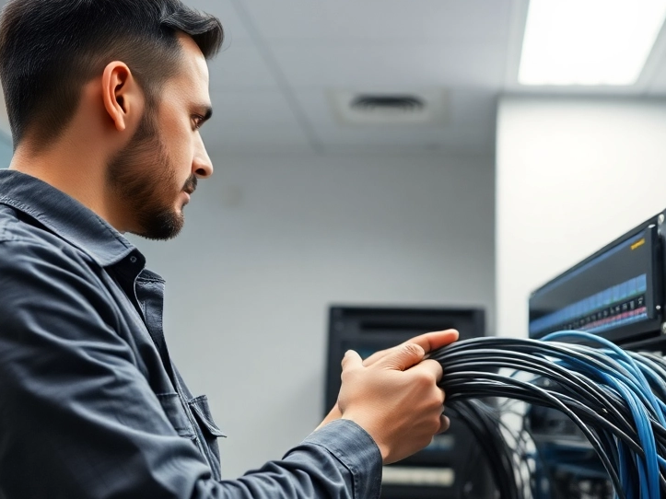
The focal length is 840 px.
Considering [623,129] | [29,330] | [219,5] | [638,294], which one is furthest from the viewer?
[623,129]

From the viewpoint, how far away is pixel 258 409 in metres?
3.84

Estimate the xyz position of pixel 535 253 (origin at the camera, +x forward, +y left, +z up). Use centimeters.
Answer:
(306, -75, -2)

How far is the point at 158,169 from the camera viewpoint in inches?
36.5

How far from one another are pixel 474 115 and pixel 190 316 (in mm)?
1607

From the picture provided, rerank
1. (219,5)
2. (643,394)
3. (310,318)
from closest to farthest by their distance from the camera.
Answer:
(643,394) → (219,5) → (310,318)

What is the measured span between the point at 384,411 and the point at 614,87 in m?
2.52

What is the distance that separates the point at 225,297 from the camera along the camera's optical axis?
13.1ft

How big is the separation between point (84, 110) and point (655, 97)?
2.71 metres

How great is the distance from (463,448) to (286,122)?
155 centimetres

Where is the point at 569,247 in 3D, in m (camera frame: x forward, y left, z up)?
(3.05, -0.87, 0.01)

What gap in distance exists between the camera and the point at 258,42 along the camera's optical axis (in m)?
2.86

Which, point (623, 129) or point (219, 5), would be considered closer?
point (219, 5)

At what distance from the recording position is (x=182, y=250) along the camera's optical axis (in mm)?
4056

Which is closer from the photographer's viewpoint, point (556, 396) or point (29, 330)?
point (29, 330)

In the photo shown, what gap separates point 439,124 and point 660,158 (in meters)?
0.94

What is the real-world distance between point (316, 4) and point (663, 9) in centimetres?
106

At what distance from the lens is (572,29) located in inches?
105

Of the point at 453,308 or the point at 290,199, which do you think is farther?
the point at 290,199

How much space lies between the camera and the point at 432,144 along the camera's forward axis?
12.6ft

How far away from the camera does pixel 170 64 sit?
96 centimetres

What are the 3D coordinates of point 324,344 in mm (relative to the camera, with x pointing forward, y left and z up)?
(3694, 33, -416)

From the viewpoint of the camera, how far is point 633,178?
307 cm
